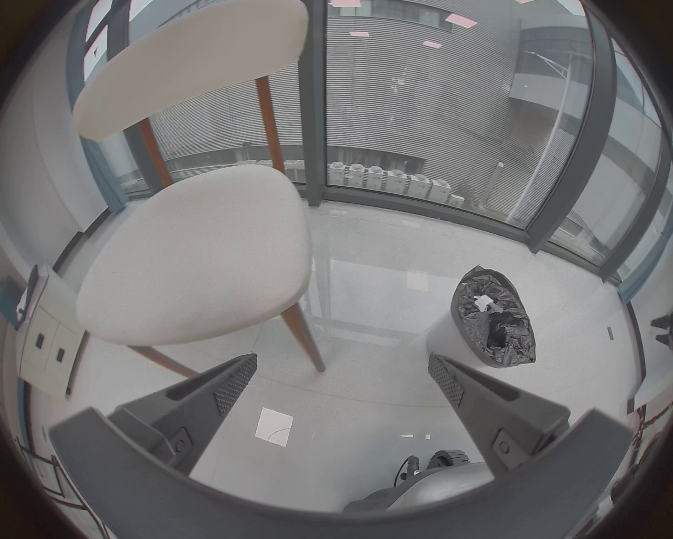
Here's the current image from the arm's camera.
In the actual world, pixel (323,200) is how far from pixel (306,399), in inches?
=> The distance is about 37.4 in.
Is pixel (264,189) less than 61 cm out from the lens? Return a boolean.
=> True
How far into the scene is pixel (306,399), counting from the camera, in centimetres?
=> Close to 43.5 cm.
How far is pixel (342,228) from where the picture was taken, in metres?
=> Its depth is about 0.862 m.
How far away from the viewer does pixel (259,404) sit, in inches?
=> It's roughly 16.4 in from the lens.
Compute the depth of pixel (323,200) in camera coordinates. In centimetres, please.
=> Maybe 100.6 cm.
